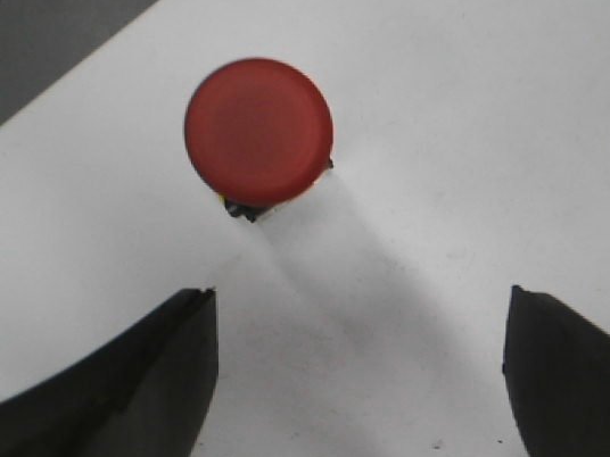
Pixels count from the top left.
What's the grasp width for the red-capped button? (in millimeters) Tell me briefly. The red-capped button measures 38 mm across.
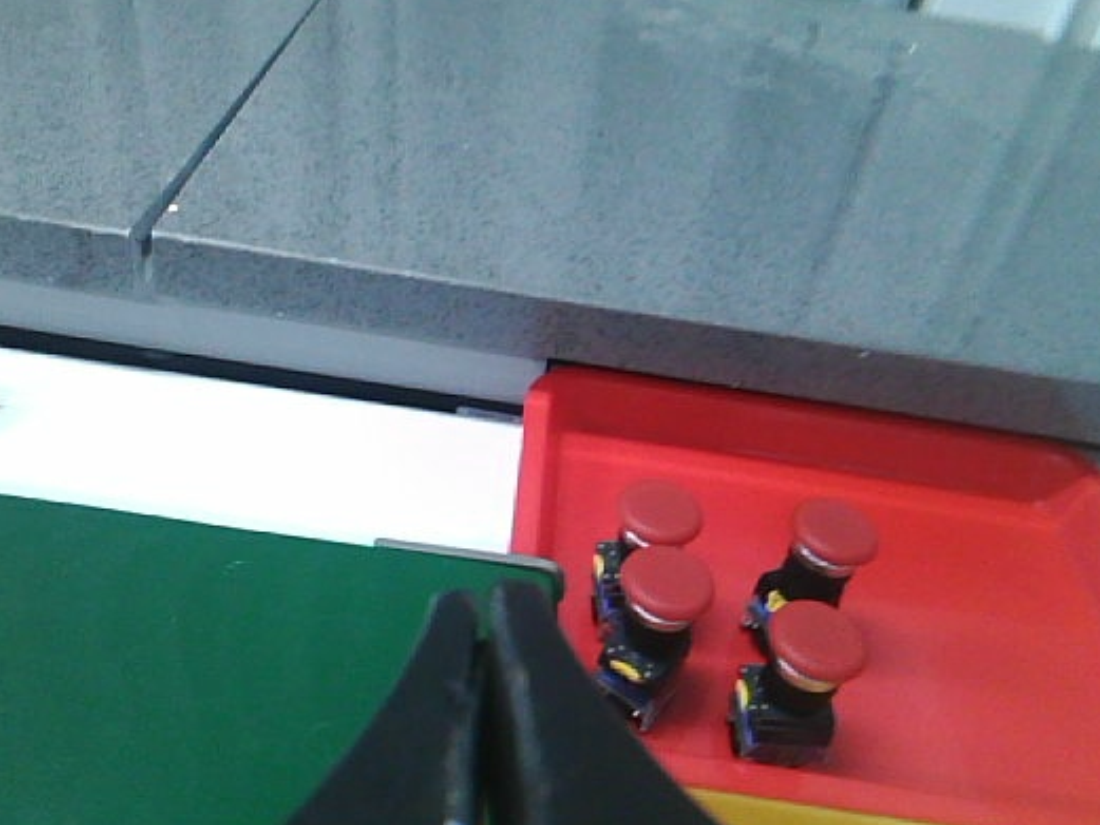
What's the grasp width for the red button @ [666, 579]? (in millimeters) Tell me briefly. The red button @ [666, 579] measures 37 mm across.
